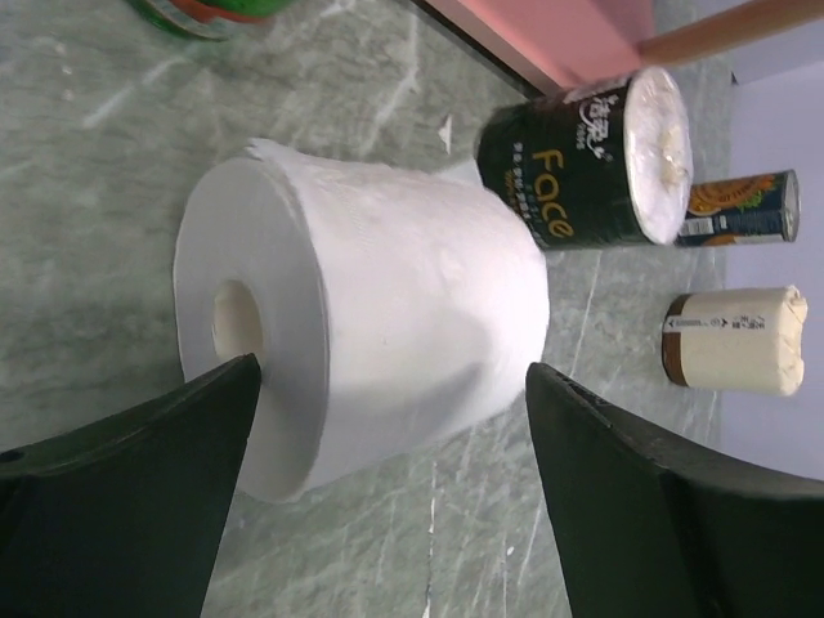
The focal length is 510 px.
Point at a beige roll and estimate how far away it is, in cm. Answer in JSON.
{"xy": [730, 340], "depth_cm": 51.0}
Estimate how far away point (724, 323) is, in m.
0.517
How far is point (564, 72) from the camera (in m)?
0.358
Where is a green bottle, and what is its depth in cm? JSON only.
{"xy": [213, 19], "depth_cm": 18.1}
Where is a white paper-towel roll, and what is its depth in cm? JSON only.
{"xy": [384, 289], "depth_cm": 13.4}
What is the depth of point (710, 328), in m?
0.525
